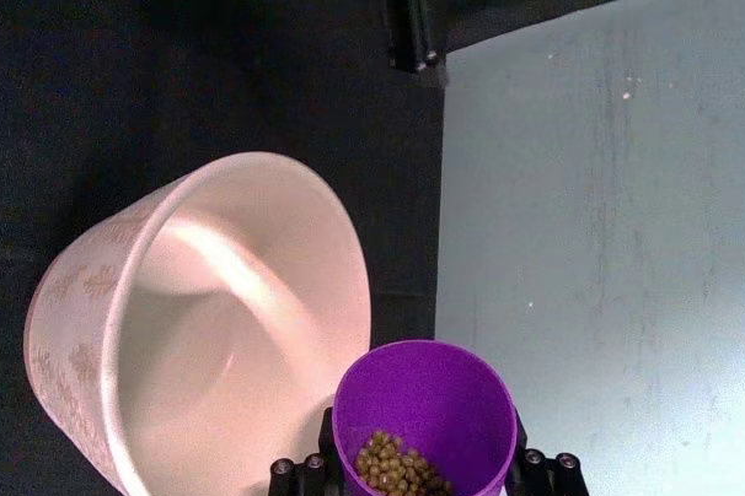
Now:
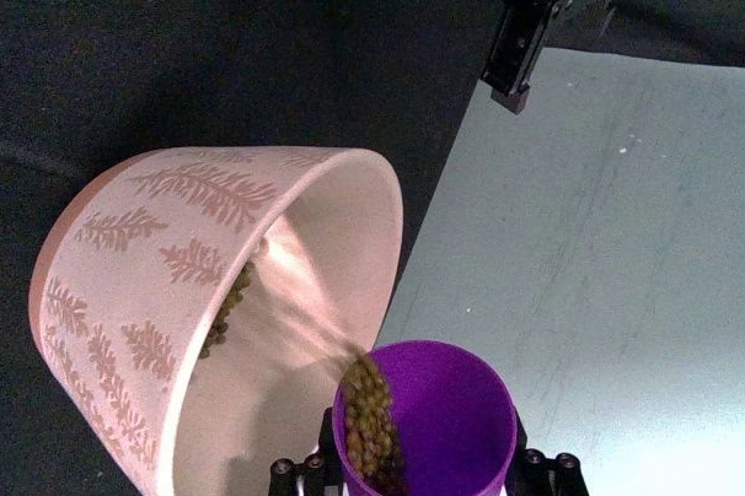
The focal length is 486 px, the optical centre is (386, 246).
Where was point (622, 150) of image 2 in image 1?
[625, 95]
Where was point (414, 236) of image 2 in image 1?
[435, 246]
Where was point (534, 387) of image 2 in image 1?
[626, 359]
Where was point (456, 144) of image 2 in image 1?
[463, 151]
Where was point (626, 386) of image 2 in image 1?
[723, 327]
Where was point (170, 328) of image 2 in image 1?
[91, 338]
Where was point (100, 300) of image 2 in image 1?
[55, 342]
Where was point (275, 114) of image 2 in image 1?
hidden
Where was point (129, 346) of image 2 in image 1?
[74, 368]
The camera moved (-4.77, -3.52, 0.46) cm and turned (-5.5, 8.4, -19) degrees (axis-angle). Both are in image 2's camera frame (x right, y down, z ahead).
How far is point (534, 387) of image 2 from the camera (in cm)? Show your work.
Match in image 1: (626, 359)
Lens distortion: small
With the camera's turn undone = (626, 359) rotated by (5.5, -8.4, 19) degrees = (502, 362)
Disparity in x = 502 − 534 = -32 px
Pixels from centre = 502 − 386 = 116 px
Depth = (focal length × move right − pixels from centre × move ahead) / disparity = (486 × (-4.77) − 116 × 0.46) / (-32) = (-2318.22 − 53.36) / (-32) = -2371.58 / (-32) = 74.1 cm
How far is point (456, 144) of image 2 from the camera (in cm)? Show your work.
Match in image 1: (463, 151)
Lens distortion: small
With the camera's turn undone = (463, 151) rotated by (5.5, -8.4, 19) degrees = (428, 123)
Disparity in x = 428 − 456 = -28 px
Pixels from centre = 428 − 386 = 42 px
Depth = (focal length × move right − pixels from centre × move ahead) / disparity = (486 × (-4.77) − 42 × 0.46) / (-28) = (-2318.22 − 19.32) / (-28) = -2337.54 / (-28) = 83.5 cm
